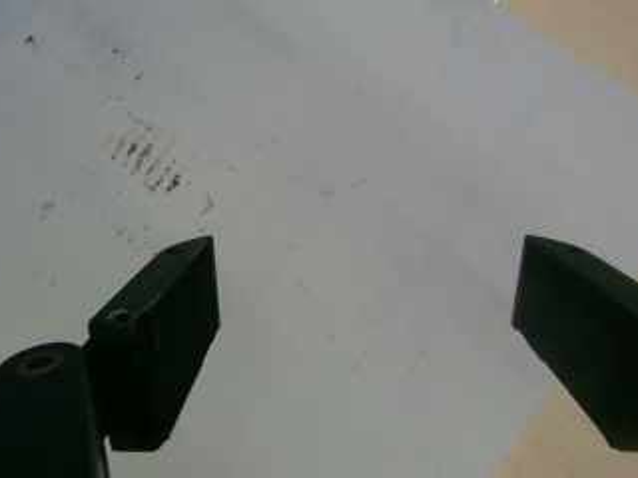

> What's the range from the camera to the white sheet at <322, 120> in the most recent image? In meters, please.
0.334
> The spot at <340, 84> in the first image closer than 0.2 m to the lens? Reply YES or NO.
NO
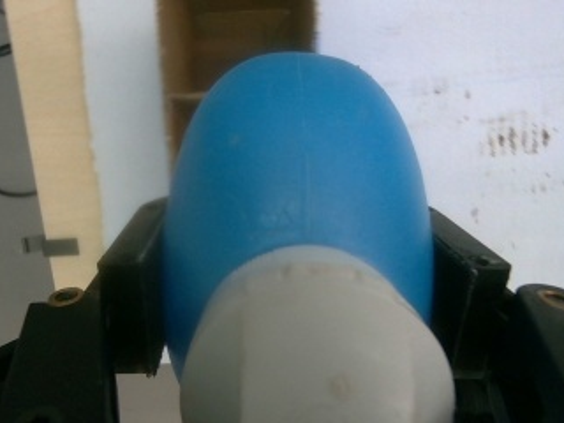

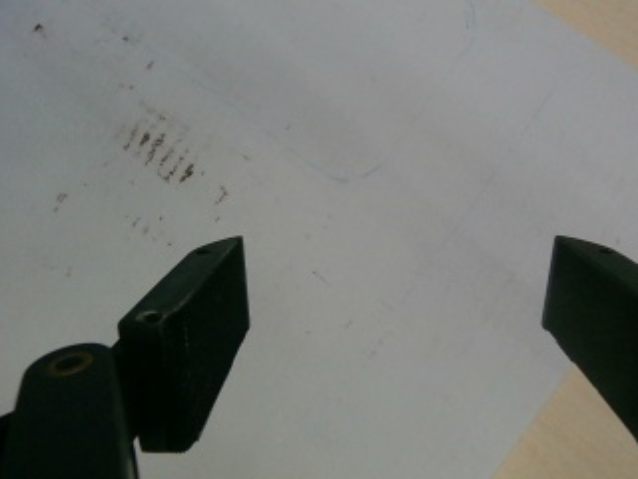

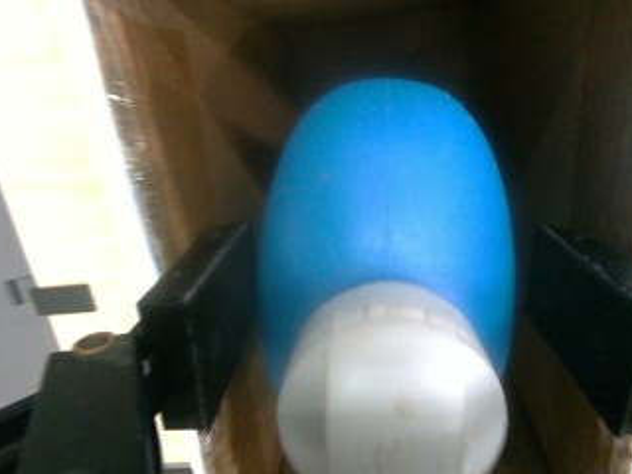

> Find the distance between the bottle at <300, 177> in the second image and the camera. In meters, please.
0.073
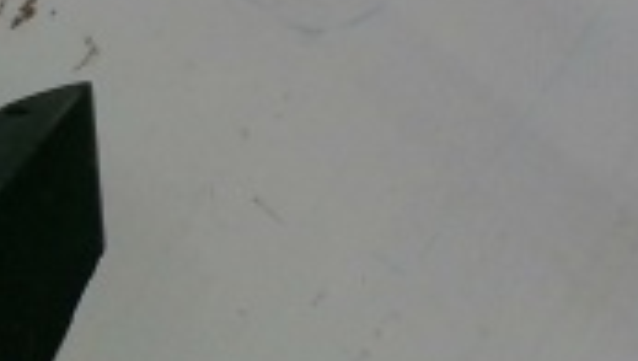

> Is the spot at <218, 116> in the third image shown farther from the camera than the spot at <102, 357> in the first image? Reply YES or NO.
YES
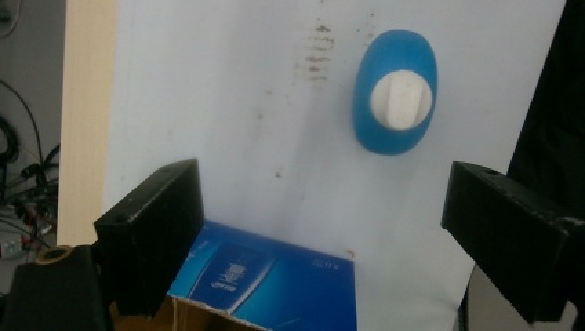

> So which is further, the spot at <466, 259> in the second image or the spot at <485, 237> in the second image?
spot at <485, 237> in the second image
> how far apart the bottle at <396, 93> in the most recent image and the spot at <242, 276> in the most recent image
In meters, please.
0.227
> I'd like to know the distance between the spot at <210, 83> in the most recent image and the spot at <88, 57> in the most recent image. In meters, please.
0.193
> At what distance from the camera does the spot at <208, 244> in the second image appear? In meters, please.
0.073
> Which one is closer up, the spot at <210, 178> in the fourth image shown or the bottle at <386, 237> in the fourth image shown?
bottle at <386, 237> in the fourth image shown
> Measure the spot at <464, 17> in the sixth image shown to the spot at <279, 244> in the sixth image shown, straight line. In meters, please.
0.334
